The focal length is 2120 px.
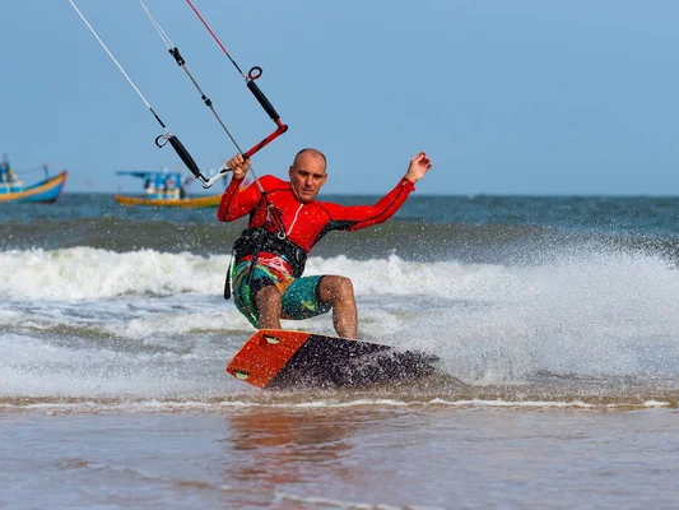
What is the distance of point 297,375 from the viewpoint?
13.4 metres

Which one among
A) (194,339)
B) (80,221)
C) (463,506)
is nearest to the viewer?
(463,506)

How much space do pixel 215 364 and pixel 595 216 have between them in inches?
2157

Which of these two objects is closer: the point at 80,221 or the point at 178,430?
the point at 178,430

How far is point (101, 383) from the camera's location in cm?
1455

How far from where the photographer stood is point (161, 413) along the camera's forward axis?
481 inches

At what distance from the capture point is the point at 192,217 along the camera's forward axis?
7094cm

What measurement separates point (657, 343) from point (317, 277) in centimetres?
573

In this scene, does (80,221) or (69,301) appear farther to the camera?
(80,221)

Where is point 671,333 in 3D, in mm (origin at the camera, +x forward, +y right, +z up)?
(19282, 3023, -712)

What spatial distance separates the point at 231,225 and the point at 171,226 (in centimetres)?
288

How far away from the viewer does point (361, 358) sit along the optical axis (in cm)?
1326

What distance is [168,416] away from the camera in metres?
12.0

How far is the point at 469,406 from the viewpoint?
12672 millimetres

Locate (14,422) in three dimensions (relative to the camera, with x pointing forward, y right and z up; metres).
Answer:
(11.69, -1.79, -0.92)

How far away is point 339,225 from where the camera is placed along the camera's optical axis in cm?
1420

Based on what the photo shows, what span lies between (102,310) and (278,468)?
1668cm

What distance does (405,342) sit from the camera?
655 inches

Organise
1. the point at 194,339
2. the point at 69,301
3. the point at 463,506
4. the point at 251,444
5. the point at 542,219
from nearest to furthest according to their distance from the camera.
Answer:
1. the point at 463,506
2. the point at 251,444
3. the point at 194,339
4. the point at 69,301
5. the point at 542,219

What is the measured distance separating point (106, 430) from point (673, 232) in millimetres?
43655

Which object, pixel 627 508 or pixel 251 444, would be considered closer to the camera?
pixel 627 508

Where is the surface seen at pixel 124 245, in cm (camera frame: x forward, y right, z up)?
(4006, -407, 18)

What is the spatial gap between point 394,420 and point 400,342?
482 cm
